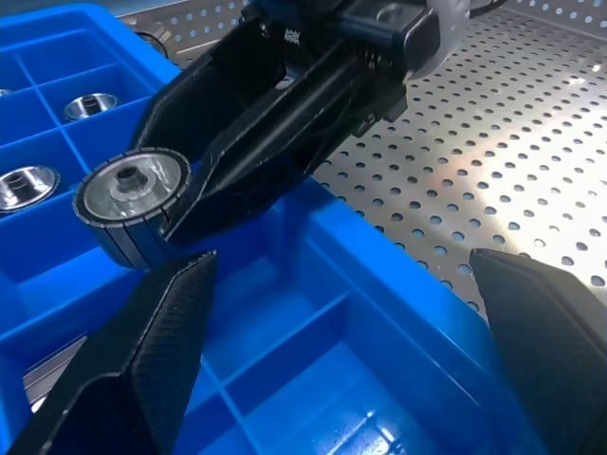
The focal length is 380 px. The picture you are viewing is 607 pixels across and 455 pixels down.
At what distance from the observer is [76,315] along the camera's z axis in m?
0.131

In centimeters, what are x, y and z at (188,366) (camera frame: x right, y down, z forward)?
(-2.5, 3.0, 8.1)

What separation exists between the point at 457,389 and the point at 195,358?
72 mm

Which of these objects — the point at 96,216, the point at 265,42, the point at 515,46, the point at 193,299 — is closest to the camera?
the point at 193,299

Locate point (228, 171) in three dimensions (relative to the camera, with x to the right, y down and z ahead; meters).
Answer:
(-0.021, -0.016, 0.104)

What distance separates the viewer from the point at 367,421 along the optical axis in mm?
134

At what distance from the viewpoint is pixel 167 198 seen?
110 millimetres

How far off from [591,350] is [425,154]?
210 millimetres

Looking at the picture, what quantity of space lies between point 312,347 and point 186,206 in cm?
7.1

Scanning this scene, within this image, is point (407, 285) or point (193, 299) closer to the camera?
point (193, 299)

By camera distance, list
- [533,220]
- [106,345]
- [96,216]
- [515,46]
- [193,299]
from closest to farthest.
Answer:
[106,345]
[193,299]
[96,216]
[533,220]
[515,46]

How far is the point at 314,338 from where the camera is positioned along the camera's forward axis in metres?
0.135

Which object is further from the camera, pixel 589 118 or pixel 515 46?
pixel 515 46

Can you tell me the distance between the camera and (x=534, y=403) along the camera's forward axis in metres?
0.073

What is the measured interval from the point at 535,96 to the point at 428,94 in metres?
0.089

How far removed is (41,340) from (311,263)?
0.323 ft

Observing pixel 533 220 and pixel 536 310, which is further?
pixel 533 220

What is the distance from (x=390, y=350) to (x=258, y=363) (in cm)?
4.4

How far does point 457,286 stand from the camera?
184 mm

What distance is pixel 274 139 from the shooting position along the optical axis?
0.104 meters

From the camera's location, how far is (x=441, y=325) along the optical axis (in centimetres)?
10.3

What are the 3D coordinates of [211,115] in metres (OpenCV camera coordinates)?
(-0.037, -0.045, 0.147)

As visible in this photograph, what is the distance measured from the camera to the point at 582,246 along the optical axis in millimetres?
204
